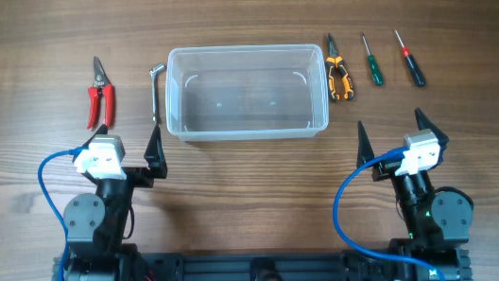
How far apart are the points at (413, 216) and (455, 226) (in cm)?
8.8
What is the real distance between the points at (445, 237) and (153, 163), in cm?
44.1
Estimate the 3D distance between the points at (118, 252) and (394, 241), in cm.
44.4
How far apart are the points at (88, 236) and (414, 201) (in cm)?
47.7
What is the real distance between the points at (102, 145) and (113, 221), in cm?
17.8
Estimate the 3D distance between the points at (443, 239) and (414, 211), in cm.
9.0
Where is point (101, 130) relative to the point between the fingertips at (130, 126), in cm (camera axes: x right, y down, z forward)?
-5.0, 0.6, -0.5
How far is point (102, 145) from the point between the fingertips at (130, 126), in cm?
6.0
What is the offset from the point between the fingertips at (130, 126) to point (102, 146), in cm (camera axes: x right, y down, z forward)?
-5.0, 3.5, 0.3
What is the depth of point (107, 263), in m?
0.624
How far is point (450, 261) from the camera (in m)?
0.629
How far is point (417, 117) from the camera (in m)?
0.742
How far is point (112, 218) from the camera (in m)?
0.619
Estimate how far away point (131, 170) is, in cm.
67.7
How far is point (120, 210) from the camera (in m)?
0.665
